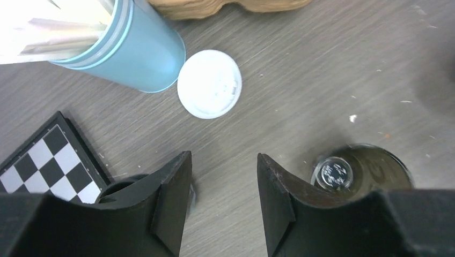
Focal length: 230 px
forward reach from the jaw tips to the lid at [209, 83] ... 171 millimeters.
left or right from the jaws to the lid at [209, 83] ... Left.
